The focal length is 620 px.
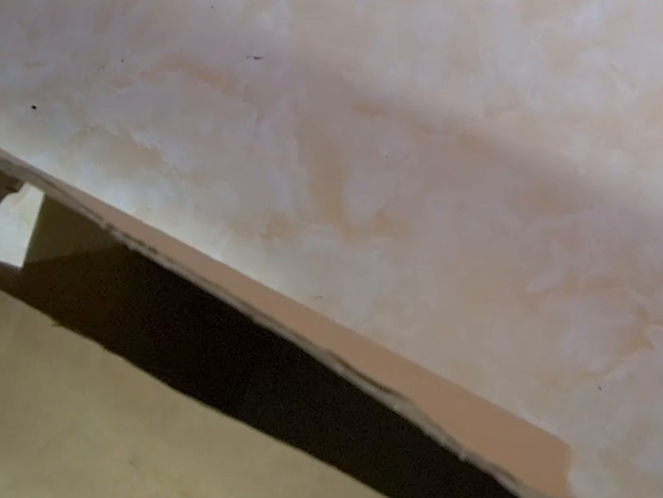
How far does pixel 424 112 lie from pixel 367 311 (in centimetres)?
10.0

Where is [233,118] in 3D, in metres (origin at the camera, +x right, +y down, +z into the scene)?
(-0.048, -0.063, 0.352)

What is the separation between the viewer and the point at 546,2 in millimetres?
311

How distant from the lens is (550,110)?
294 mm

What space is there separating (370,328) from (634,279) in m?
0.125

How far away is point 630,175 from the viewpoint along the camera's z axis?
0.273m

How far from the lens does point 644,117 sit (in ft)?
0.912

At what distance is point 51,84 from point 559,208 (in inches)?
11.55

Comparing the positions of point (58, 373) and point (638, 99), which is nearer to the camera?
point (58, 373)

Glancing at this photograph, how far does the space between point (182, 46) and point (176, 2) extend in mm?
28

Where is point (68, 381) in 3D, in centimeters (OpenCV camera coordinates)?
(-5.6, 2.8, 15.1)

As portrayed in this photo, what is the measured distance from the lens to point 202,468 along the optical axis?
13.6 cm

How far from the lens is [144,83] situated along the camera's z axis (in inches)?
14.82

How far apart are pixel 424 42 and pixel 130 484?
0.255 meters

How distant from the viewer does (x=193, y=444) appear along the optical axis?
0.451 feet

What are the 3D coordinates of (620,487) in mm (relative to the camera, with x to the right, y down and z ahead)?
(123, 95, 239)

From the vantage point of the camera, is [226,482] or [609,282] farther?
[609,282]

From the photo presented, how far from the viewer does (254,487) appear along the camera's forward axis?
0.131 m

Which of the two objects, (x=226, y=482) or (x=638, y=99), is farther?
(x=638, y=99)

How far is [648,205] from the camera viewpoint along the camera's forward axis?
0.873ft

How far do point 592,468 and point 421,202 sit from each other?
0.141 metres
